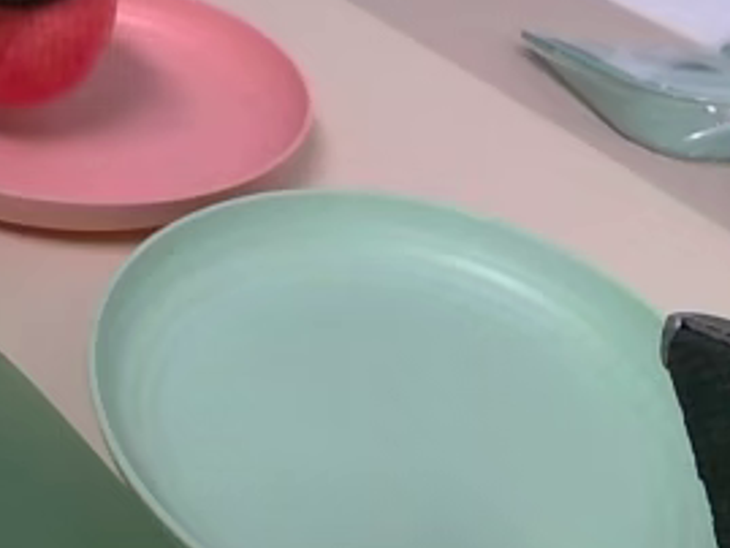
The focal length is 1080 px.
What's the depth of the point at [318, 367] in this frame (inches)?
13 in
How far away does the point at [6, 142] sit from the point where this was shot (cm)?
39 cm
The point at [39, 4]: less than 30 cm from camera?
no
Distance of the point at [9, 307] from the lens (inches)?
13 in
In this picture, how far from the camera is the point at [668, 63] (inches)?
23 in
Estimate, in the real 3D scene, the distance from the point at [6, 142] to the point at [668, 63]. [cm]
36 cm
